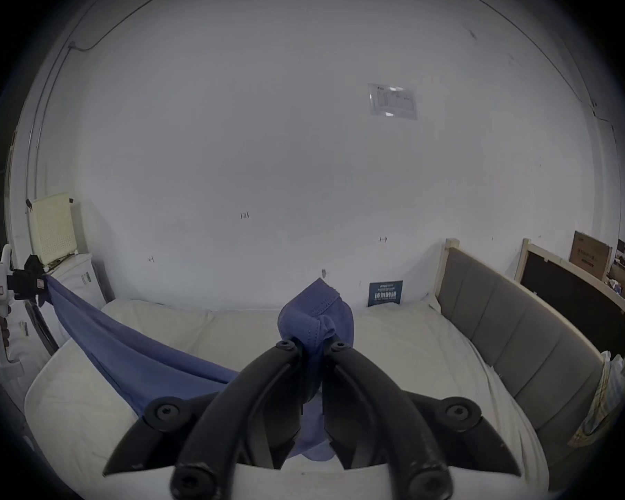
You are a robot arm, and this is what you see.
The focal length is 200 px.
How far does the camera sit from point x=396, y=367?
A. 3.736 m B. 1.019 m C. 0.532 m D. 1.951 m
C. 0.532 m
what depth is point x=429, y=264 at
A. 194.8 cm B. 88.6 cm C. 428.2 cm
B. 88.6 cm
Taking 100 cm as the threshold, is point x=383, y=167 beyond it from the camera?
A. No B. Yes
A. No
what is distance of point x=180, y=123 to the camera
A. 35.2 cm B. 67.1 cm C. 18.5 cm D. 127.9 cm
B. 67.1 cm
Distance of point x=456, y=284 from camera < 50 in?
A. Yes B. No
A. Yes
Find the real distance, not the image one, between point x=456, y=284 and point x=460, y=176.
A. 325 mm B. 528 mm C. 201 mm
B. 528 mm
